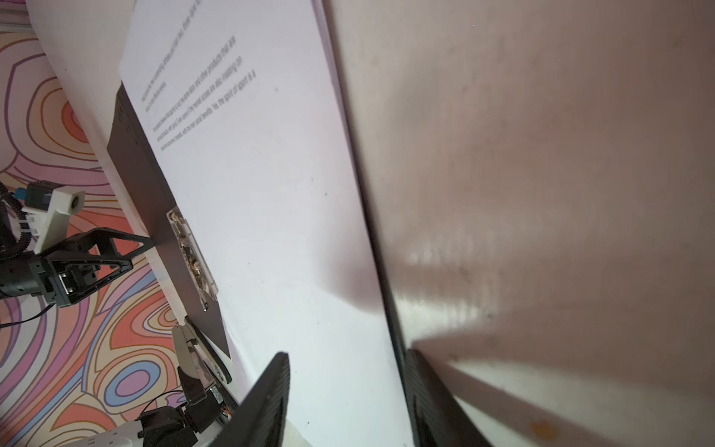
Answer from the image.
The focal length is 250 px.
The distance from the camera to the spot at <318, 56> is 7 cm.
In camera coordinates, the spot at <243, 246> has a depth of 16 cm.
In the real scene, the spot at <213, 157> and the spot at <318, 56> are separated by 9 cm, point to point.
